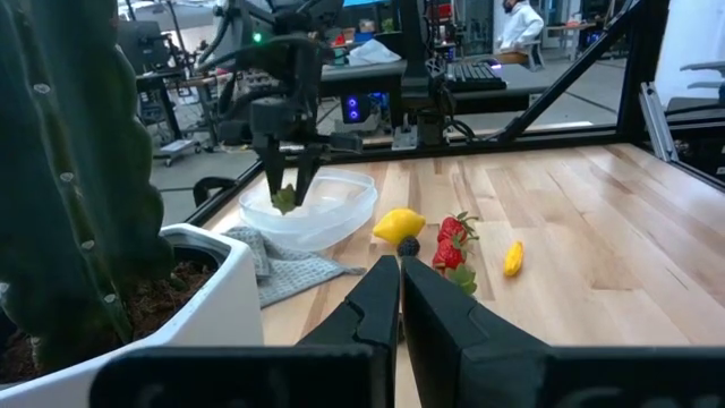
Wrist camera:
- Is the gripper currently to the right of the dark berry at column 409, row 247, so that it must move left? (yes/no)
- no
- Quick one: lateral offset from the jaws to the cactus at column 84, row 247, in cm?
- left by 12.2 centimeters
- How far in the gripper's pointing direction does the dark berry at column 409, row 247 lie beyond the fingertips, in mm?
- about 278 millimeters
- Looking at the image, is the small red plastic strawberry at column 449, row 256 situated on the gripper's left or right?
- right
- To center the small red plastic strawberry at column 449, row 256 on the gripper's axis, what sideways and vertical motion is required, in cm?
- right by 7.5 centimeters, down by 12.0 centimeters
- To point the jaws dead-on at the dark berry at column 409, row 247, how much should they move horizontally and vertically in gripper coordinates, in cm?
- right by 3.8 centimeters, down by 12.8 centimeters
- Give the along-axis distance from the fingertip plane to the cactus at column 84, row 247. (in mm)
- about 34 millimeters
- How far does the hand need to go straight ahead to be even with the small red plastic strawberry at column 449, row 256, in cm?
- about 24.1 centimeters
